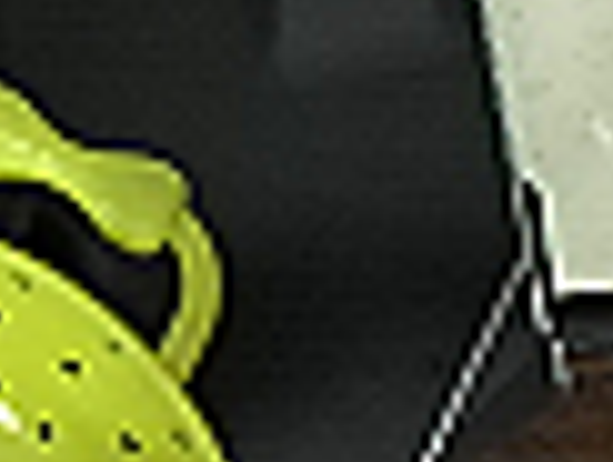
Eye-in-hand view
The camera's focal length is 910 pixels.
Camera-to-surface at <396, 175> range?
0.412 metres
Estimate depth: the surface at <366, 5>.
0.422 metres
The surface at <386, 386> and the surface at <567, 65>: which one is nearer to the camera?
the surface at <386, 386>
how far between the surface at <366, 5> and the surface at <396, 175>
0.079 metres
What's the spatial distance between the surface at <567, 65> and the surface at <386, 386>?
0.344 metres
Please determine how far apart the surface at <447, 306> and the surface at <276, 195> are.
0.087 metres
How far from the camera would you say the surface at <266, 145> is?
0.419 metres
